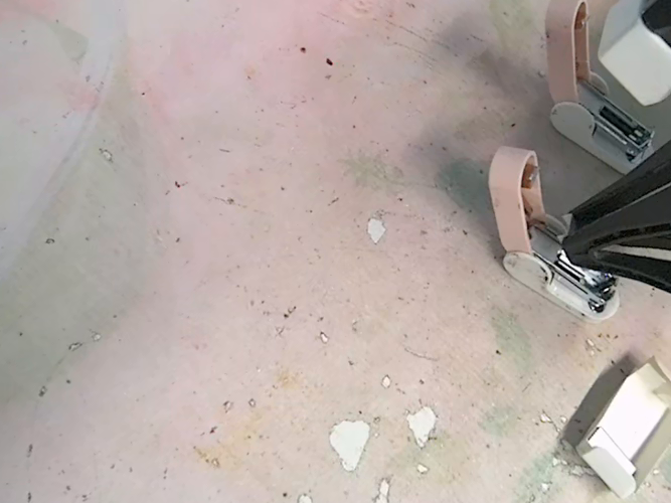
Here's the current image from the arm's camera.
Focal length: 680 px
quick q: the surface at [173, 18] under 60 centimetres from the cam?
Yes
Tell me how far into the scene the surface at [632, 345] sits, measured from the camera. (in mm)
348 millimetres
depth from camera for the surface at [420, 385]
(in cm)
32.6 centimetres
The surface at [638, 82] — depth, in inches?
8.7 inches
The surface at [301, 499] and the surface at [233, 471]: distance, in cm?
3.1 centimetres
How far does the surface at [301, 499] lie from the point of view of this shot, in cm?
30.3 centimetres
